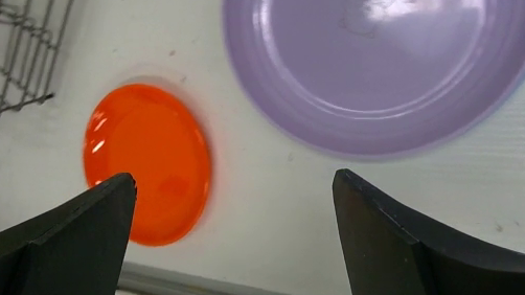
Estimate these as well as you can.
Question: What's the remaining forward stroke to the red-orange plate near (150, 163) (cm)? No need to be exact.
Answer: 14

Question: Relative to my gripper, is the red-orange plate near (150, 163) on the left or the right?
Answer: left

